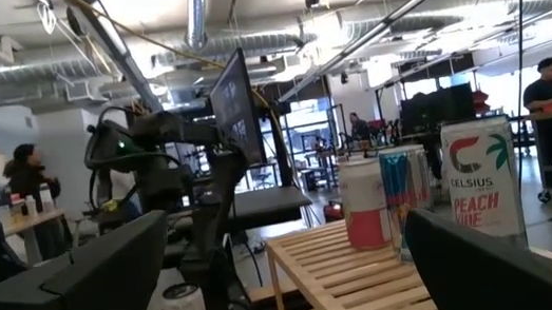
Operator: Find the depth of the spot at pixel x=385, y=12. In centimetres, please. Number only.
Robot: 480
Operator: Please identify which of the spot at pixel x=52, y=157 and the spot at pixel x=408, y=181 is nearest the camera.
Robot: spot at pixel x=408, y=181
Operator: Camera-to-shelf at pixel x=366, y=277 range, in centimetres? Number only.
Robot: 39
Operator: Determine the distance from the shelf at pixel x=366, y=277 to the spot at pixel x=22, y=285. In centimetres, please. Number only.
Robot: 38
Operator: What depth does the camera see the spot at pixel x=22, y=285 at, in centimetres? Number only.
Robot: 6
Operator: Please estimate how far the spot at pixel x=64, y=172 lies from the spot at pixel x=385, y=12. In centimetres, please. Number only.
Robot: 517
